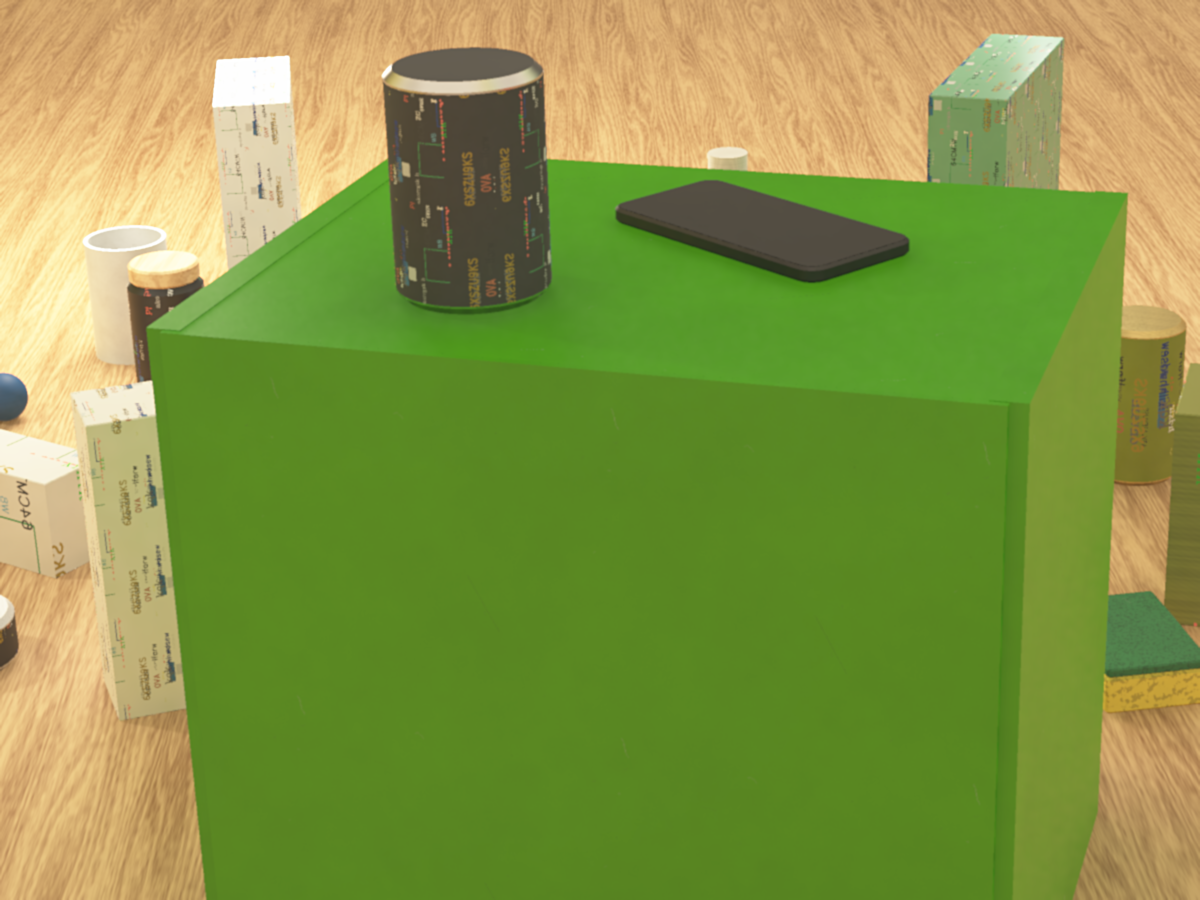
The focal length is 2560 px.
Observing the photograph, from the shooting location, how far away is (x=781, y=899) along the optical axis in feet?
3.89

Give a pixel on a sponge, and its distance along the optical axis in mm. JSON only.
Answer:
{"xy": [1147, 656], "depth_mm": 1580}

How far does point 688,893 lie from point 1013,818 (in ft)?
0.53

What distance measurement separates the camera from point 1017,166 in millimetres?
1851

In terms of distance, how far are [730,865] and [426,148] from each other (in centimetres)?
35.8

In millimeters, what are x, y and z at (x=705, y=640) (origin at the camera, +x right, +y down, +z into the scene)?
(47, 85, 1146)

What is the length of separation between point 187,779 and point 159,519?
160 mm

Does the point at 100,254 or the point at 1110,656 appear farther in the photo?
the point at 100,254

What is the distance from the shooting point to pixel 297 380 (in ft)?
3.81

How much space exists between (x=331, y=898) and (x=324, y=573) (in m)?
0.18

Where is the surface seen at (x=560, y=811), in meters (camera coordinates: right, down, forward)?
(-0.019, 0.170, 1.206)

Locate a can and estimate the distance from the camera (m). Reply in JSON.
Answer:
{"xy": [468, 179], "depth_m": 1.158}

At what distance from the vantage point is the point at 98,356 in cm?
222.6

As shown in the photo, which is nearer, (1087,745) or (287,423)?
(287,423)

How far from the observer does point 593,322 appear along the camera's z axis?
1.17 metres

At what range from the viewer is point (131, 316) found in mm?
2122

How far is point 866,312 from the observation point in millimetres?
1172

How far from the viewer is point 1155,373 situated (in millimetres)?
1863

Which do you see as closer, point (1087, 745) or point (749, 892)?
point (749, 892)
